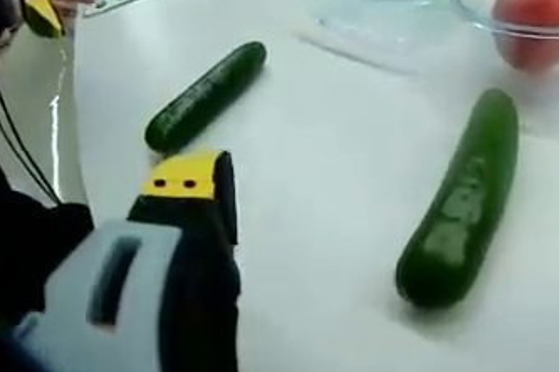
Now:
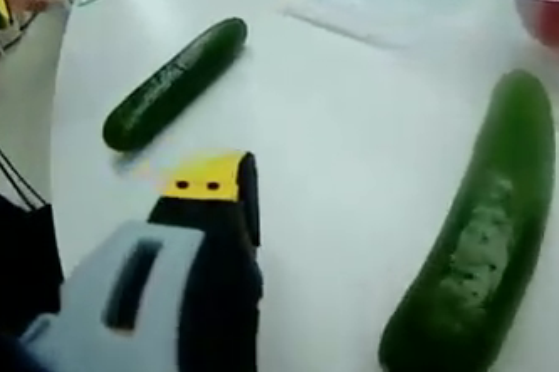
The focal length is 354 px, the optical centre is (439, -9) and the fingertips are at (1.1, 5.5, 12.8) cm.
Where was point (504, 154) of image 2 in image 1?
[481, 148]
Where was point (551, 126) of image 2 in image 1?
[516, 133]
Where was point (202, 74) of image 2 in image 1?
[228, 89]
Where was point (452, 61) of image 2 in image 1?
[442, 82]
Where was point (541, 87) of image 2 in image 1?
[511, 103]
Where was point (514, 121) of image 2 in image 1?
[488, 129]
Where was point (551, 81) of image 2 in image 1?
[522, 97]
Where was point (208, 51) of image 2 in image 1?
[234, 69]
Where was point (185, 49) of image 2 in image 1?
[215, 67]
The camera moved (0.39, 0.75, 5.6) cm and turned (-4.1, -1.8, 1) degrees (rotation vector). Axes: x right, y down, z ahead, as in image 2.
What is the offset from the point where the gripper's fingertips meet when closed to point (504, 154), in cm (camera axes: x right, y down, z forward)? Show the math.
Match in image 1: (481, 148)
Lens distortion: noticeable, but triangulation still works here
Corrected for the turn = (481, 148) rotated by (4.1, 1.8, -1) degrees = (493, 118)
Shift in y = 118 - 154 = -36 px
Pixels from centre = 118 - (-9) = 127 px
Depth = (focal length * move down - pixels from centre * move ahead) / shift = (354 * 0.75 - 127 * 5.6) / (-36) = (265.5 - 711.2) / (-36) = -445.7 / (-36) = 12.4 cm
Right of the camera: about 2.5 cm
Down from the camera: about 6.3 cm
Offset = (right, down, depth) - fingertips = (2.5, 6.3, 12.4) - (1.1, 5.5, 12.8) = (1.4, 0.8, -0.4) cm
Between the fingers? yes
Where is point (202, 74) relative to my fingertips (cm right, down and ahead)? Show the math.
Match in image 1: (228, 89)
Lens distortion: too large to triangulate
Depth by eye: about 21.1 cm
Right of the camera: about -17.3 cm
Down from the camera: about 6.1 cm
Offset = (right, down, depth) - fingertips = (-17.3, 6.1, 21.1) - (1.1, 5.5, 12.8) = (-18.4, 0.6, 8.3) cm
Between the fingers? no
